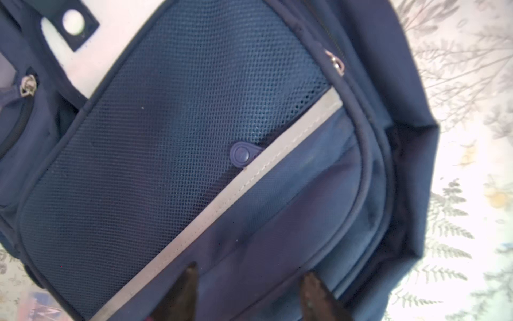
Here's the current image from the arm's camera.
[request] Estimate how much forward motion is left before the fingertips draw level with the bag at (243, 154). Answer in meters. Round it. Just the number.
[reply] 0.03
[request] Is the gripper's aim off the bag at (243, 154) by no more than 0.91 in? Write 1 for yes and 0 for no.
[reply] 0
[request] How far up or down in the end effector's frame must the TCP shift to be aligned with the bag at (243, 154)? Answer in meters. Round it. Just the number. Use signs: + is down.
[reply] -0.05
